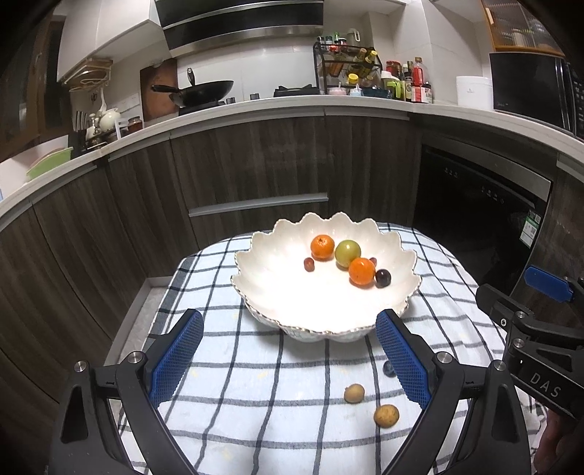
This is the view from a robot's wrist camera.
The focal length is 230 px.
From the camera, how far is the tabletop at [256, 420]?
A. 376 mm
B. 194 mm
B
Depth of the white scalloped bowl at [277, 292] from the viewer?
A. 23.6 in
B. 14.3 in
B
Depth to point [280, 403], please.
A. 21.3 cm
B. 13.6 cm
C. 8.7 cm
A
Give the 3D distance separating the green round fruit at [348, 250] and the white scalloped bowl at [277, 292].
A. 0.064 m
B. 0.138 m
B
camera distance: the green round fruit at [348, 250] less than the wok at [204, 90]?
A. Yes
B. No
A
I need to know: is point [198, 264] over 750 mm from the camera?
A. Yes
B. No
B
